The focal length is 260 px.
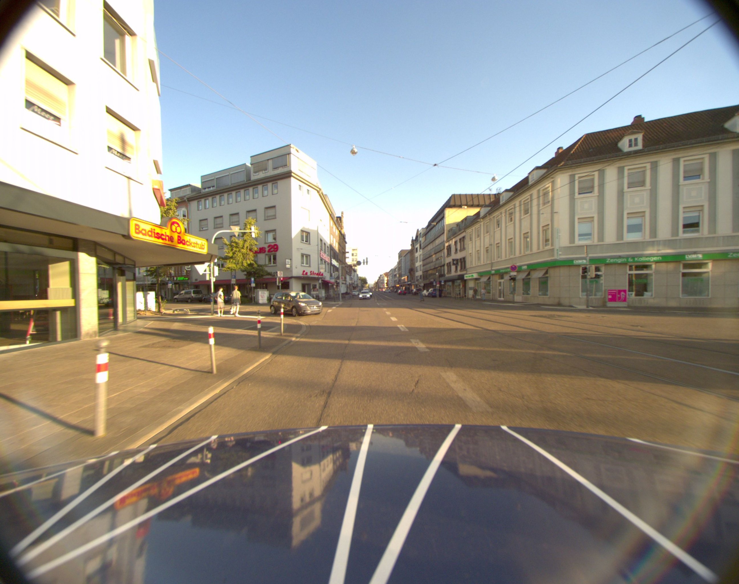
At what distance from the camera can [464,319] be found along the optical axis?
12682 millimetres

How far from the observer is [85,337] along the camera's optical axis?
686 cm

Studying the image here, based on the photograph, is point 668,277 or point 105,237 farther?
point 668,277

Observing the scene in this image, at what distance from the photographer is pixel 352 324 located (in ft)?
39.4

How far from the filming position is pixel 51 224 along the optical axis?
479 centimetres

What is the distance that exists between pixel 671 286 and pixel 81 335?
3145cm

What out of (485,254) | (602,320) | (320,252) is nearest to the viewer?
(602,320)

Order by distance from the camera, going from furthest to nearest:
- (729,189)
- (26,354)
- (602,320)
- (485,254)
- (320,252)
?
(320,252) > (485,254) > (729,189) > (602,320) > (26,354)

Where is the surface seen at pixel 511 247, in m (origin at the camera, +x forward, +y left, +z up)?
(29.23, -15.87, 5.35)

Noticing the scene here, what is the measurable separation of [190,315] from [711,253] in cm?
3548

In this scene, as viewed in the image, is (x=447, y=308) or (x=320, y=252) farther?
(x=320, y=252)

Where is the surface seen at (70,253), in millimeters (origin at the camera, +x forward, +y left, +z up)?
(6510, 7545, 1041)

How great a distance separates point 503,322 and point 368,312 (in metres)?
8.65

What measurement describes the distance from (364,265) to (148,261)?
2745 centimetres

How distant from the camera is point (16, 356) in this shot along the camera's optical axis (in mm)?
5528

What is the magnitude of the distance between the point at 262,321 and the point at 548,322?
13.7 metres

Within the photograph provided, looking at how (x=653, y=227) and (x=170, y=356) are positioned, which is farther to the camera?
(x=653, y=227)

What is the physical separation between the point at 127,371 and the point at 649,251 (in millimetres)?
29184

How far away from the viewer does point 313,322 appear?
43.5ft

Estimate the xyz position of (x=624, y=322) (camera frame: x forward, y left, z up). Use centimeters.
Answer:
(1114, -1087, -117)

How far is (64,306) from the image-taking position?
21.2 ft

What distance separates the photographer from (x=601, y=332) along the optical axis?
8.77 m

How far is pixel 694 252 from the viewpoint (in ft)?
59.5
